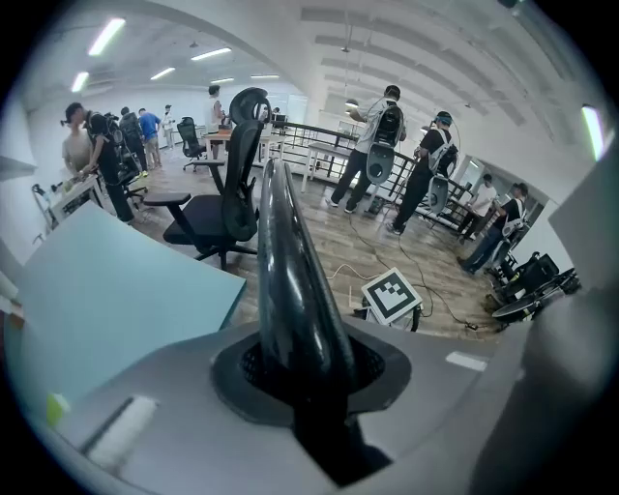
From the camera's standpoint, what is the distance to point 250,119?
1.547ft

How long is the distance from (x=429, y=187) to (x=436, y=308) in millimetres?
1415

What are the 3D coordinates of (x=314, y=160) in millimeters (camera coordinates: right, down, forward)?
(121, -1571, 2571)

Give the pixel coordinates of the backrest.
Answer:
(240, 182)

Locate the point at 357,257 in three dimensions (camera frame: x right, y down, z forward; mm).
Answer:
(504, 152, 1455)

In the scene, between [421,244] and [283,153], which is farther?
[283,153]

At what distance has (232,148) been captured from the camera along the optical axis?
0.433 m

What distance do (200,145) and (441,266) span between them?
182.32 inches

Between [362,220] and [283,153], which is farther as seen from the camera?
[283,153]

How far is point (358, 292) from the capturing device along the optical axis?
115.2cm

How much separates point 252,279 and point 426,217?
3.592 m

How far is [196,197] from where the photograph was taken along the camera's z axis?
3.068 ft

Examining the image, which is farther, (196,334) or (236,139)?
(236,139)

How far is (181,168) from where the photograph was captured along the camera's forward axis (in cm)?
240.9

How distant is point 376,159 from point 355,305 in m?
1.481

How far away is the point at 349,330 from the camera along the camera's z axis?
8.1 centimetres

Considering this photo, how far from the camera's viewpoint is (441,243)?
2.097 metres

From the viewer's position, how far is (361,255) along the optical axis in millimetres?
1486
